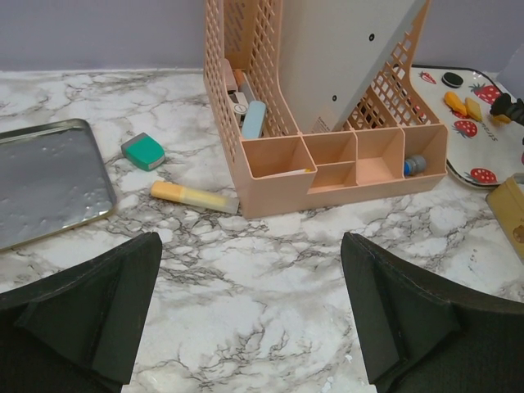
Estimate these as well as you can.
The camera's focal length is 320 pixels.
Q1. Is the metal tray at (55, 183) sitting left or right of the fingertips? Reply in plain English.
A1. To line up with the metal tray at (55, 183), the gripper must shift left.

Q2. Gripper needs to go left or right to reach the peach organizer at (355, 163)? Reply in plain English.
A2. Relative to my fingers, the peach organizer at (355, 163) is on my right.

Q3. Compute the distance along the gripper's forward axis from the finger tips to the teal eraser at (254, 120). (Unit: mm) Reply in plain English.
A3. In the pointing direction, the distance still to close between the jaws and the teal eraser at (254, 120) is 321 millimeters.

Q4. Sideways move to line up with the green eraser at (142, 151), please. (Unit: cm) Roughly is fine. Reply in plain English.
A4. The sideways correction needed to align the end effector with the green eraser at (142, 151) is 17 centimeters to the left.

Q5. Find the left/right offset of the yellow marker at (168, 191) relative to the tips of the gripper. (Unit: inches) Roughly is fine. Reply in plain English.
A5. I need to move sideways to line up with the yellow marker at (168, 191), and the move is 5 inches to the left.

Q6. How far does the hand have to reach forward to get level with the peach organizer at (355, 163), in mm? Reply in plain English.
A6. The gripper's remaining advance to be level with the peach organizer at (355, 163) is 246 millimeters.

